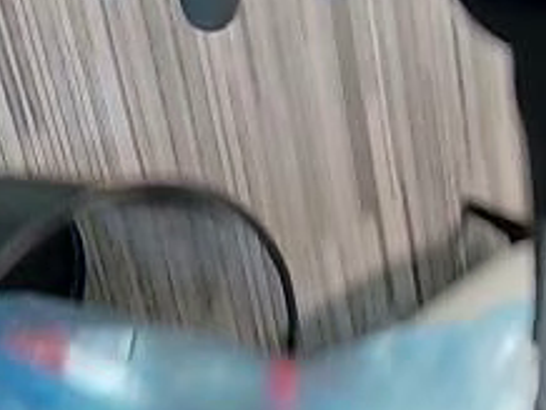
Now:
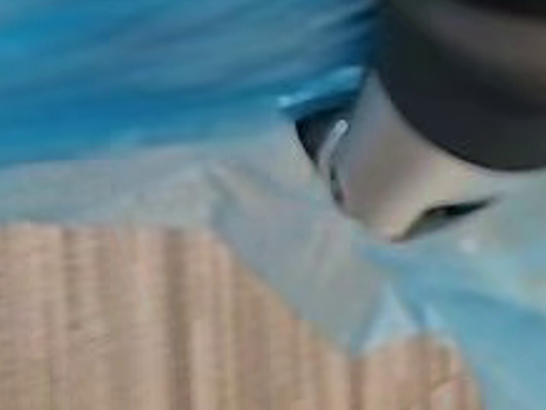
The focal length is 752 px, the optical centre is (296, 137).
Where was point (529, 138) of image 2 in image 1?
on the gripper
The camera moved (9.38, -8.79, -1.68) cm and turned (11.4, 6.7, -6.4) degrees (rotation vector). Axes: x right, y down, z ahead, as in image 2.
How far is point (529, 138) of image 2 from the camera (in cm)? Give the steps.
Match in image 1: it moves with the camera, so can't triangulate
Estimated depth ≈ 8.1 cm
